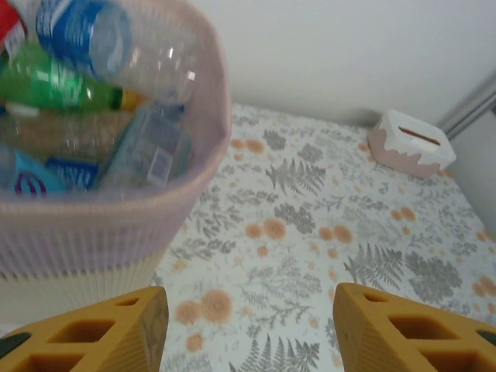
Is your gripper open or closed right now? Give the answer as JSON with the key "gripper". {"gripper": "open"}
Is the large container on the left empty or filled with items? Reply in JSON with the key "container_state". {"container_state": "filled with items"}
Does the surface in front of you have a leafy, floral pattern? Yes, it does.
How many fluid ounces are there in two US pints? There are 32 US fluid ounces in two US pints.
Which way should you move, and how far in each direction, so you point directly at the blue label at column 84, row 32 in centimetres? Correction is 12.9 cm to the left and 7.9 cm up.
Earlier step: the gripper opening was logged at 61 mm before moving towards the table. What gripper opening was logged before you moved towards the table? The logged gripper opening was 61 mm.
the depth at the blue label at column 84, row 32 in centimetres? That's 23.6 cm.
